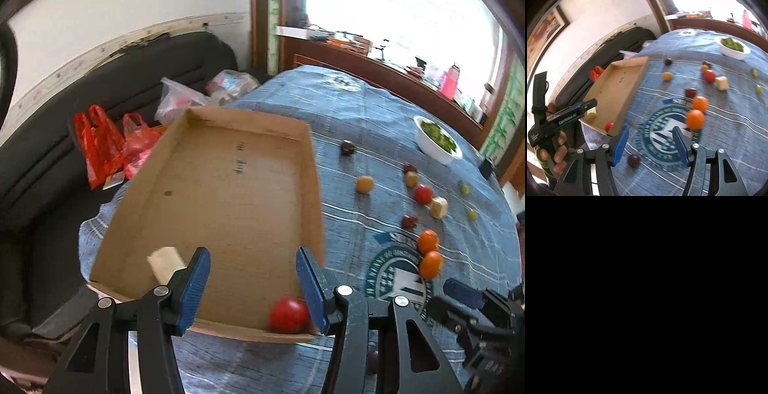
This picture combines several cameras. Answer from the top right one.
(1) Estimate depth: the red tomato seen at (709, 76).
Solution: approx. 186 millimeters
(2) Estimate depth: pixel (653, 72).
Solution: approx. 307 millimeters
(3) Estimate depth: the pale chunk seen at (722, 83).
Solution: approx. 158 millimeters
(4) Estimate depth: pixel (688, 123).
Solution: approx. 149 millimeters
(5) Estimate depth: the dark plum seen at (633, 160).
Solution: approx. 147 millimeters
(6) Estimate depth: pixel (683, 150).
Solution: approx. 72 millimeters
